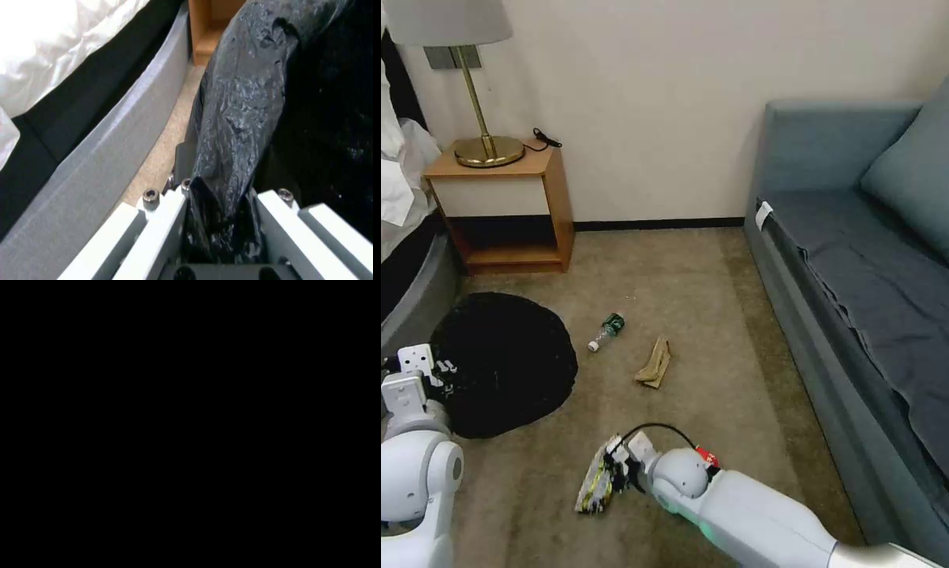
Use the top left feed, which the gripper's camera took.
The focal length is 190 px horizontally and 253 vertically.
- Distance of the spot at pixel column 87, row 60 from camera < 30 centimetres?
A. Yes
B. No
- B
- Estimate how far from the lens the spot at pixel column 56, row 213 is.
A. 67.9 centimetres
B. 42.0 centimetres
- B
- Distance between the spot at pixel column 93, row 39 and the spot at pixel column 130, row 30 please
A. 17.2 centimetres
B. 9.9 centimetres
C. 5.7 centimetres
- A
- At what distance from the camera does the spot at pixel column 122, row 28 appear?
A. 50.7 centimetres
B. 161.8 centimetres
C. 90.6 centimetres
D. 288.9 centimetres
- A
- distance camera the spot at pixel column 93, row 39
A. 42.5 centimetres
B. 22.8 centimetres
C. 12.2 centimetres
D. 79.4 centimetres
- A
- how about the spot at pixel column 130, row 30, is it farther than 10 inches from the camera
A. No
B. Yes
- B
